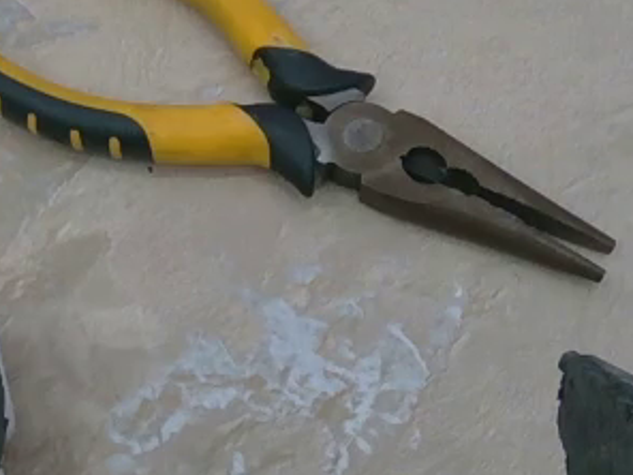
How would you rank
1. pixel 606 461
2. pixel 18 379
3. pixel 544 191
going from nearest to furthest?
1. pixel 606 461
2. pixel 18 379
3. pixel 544 191

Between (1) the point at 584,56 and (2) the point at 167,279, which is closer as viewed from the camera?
(2) the point at 167,279

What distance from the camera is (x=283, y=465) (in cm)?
18.9

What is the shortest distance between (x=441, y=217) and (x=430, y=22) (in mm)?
60

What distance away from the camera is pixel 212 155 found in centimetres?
20.8

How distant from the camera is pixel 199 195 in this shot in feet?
0.705

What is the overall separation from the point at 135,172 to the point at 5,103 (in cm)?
3.3

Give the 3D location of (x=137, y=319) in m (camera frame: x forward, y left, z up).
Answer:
(0.201, 0.039, -0.018)

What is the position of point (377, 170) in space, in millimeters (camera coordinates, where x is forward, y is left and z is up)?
(206, -13, 15)

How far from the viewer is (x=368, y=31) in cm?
23.7

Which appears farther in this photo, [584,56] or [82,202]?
[584,56]

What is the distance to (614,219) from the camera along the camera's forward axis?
0.708 ft

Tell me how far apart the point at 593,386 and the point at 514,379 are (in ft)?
0.219

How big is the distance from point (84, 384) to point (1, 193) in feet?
0.168

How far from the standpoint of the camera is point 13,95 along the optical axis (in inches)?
8.16

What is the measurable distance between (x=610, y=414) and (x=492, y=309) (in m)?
0.080

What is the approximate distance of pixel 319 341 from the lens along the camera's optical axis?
0.657ft

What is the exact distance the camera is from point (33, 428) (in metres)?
0.190

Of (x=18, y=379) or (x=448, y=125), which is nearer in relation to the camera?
(x=18, y=379)

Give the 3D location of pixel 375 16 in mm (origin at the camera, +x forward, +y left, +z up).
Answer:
(239, -15, 57)

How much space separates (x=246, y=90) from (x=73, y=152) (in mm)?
44

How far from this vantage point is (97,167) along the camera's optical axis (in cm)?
21.7

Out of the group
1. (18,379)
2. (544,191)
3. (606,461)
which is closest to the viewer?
(606,461)
